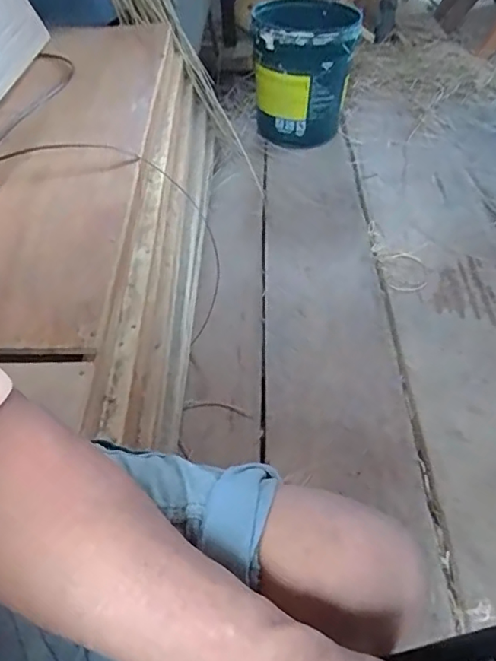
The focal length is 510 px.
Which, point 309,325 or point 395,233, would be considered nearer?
point 309,325

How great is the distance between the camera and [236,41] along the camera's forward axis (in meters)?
2.216

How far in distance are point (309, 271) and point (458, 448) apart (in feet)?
1.671

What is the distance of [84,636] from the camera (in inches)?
8.99

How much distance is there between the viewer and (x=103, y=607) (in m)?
0.224

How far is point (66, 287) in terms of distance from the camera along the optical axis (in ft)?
2.248

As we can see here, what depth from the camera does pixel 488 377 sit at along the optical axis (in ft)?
3.087

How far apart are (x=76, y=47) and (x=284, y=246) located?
26.86 inches

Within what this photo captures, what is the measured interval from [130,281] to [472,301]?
0.731m

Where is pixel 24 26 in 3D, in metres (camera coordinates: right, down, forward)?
(-0.519, -0.706, 1.218)

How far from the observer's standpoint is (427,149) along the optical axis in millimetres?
1547

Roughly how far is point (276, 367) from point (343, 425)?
169mm

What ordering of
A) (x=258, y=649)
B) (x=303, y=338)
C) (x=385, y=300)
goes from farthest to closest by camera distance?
(x=385, y=300) > (x=303, y=338) > (x=258, y=649)

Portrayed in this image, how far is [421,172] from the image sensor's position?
1.522 meters

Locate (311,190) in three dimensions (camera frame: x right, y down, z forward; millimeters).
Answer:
(175, -384, 1420)

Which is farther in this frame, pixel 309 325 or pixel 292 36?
pixel 292 36

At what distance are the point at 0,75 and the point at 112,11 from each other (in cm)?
37.8

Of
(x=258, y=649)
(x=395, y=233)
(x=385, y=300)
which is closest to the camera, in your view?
(x=258, y=649)

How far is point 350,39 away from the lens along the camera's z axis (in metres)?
1.398

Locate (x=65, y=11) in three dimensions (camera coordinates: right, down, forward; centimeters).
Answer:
(-45.3, -79.2, 130.6)

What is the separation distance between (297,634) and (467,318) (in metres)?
0.967

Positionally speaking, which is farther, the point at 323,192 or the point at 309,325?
the point at 323,192

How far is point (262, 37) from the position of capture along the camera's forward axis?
1.412m
